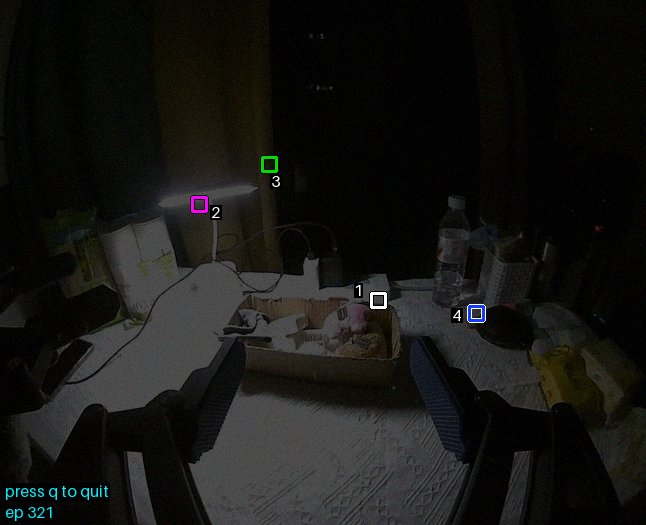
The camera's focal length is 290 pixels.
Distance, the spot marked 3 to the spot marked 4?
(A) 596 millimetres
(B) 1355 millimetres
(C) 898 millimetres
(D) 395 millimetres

A

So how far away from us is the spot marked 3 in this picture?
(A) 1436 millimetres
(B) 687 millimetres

B

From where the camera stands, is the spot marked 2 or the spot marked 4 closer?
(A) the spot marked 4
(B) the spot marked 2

A

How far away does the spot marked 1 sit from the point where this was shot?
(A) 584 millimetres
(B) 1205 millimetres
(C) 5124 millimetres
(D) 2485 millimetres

A

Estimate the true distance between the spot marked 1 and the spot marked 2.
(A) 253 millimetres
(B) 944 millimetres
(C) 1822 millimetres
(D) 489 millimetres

D

